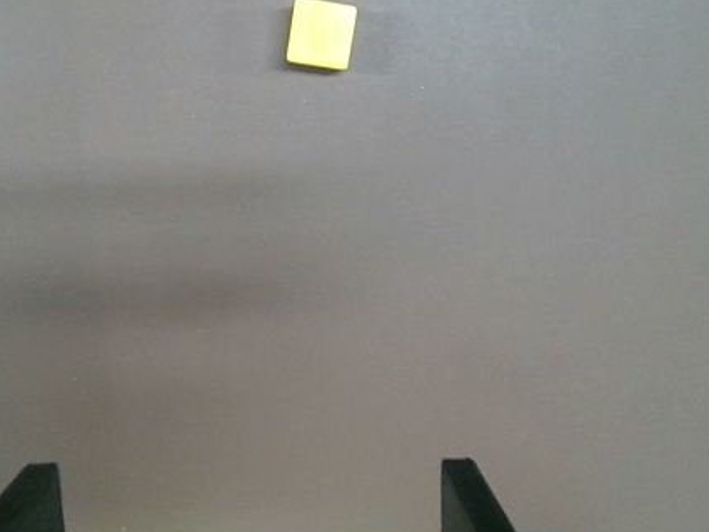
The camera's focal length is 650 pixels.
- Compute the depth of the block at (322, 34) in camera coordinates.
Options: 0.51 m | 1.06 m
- 0.51 m
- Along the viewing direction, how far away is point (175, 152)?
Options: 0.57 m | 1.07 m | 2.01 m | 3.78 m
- 0.57 m
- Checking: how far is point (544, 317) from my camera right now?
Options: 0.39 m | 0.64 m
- 0.64 m
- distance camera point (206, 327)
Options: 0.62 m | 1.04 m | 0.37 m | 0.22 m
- 0.62 m
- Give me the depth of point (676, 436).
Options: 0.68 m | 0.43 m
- 0.68 m
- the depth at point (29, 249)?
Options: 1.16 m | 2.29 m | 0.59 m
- 0.59 m
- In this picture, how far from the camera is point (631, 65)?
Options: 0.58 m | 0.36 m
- 0.58 m
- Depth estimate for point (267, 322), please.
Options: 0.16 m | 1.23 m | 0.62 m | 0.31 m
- 0.62 m
